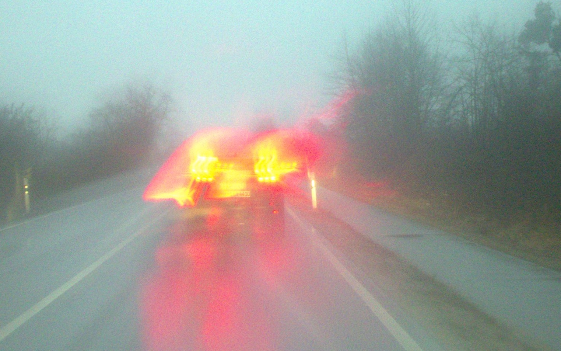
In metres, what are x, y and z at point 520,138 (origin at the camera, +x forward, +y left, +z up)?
(54.38, -10.31, 1.57)

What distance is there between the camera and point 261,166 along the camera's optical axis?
21.5m

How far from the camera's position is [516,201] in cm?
2781

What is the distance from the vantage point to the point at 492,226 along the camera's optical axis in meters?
27.8

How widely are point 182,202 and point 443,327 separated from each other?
990cm

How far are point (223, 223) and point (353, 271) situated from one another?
497 cm

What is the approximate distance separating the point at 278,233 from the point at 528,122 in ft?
122

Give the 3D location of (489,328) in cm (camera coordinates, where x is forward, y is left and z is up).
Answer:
(1246, -206, -149)

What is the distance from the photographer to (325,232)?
21.6m

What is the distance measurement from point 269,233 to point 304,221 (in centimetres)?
64

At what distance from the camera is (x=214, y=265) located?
844 inches

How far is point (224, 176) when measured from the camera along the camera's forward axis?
2148 cm

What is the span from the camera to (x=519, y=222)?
26.7m

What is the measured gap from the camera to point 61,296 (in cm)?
1352

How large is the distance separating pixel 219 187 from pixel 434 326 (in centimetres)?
976

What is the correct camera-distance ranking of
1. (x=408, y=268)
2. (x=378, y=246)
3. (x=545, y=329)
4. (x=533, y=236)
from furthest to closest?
1. (x=533, y=236)
2. (x=378, y=246)
3. (x=408, y=268)
4. (x=545, y=329)

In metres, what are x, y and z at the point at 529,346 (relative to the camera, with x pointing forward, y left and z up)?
(11.40, -2.24, -1.53)

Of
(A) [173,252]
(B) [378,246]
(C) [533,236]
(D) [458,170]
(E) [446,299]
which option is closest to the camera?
(E) [446,299]

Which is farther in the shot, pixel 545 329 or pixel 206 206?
pixel 206 206

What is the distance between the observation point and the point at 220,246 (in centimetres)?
2140

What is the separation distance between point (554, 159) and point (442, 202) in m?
15.8

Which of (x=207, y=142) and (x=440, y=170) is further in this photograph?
(x=440, y=170)
